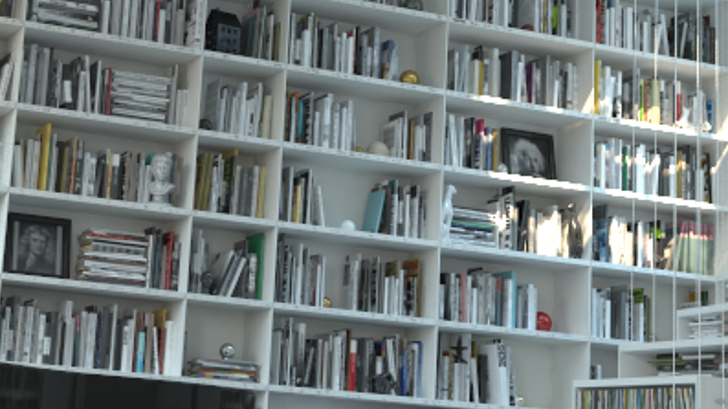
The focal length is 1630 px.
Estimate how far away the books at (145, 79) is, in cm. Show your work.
Endpoints: (112, 78), (171, 81)
Actual size ≈ 27.2 cm
Apparent size = √((171 − 112)² + (81 − 78)²) = 59 px
Depth = focal length × actual size / apparent size = 1630 × 27.2 / 59 = 751.5 cm
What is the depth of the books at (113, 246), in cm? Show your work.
Endpoints: (81, 246), (147, 245)
Actual size ≈ 29.6 cm
Apparent size = √((147 − 81)² + (246 − 245)²) = 66 px
Depth = focal length × actual size / apparent size = 1630 × 29.6 / 66 = 731.0 cm
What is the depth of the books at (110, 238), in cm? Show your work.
Endpoints: (79, 238), (148, 238)
Actual size ≈ 30.9 cm
Apparent size = 148 − 79 = 69 px
Depth = focal length × actual size / apparent size = 1630 × 30.9 / 69 = 730.0 cm
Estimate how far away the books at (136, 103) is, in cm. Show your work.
Endpoints: (111, 102), (168, 102)
Actual size ≈ 25.8 cm
Apparent size = 168 − 111 = 57 px
Depth = focal length × actual size / apparent size = 1630 × 25.8 / 57 = 737.8 cm
